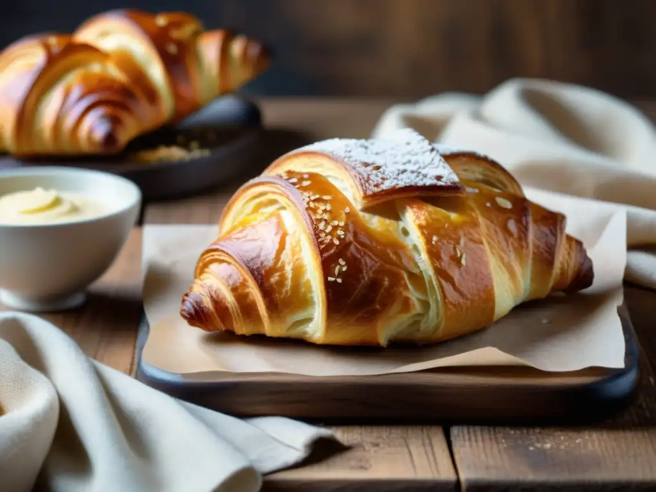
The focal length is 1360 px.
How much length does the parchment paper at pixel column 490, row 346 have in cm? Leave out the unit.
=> 19.5
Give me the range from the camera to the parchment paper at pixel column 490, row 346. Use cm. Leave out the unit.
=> 56.0
